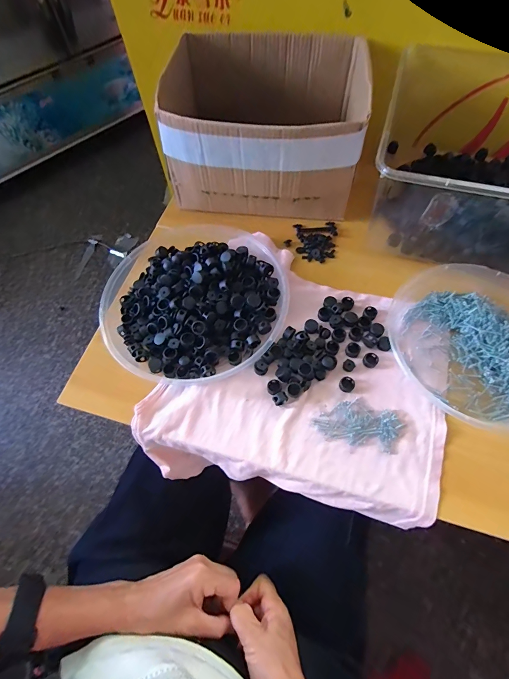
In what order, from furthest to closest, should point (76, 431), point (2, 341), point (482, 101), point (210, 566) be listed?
1. point (2, 341)
2. point (76, 431)
3. point (482, 101)
4. point (210, 566)

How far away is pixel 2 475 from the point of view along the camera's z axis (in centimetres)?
84.3

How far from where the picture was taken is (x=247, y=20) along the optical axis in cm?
57.7

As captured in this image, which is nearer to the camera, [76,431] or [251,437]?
[251,437]

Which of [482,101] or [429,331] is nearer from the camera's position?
[429,331]

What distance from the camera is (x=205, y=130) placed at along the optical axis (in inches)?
15.35

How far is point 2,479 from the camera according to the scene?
0.838 meters

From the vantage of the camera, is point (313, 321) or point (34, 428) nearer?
point (313, 321)

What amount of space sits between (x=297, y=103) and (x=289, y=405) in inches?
19.99

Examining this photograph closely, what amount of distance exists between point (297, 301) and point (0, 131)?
136.7 centimetres

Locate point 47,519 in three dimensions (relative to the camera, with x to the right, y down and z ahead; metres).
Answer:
(-0.514, 0.445, 0.802)

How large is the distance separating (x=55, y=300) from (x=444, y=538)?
4.274ft

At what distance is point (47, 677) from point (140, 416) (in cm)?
22.5

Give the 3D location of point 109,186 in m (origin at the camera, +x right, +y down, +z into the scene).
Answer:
(-0.578, -0.611, 1.291)

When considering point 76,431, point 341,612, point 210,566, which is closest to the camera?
point 210,566

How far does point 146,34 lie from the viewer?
0.540 metres

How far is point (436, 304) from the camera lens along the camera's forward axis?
408 mm

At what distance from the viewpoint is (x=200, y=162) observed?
43.0cm

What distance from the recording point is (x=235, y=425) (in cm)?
36.8

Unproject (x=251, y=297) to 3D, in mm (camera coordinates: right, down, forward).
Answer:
(-3, -54, 414)

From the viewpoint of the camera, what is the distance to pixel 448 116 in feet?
1.737

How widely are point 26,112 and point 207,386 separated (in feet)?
4.569

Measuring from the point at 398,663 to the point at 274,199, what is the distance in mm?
933
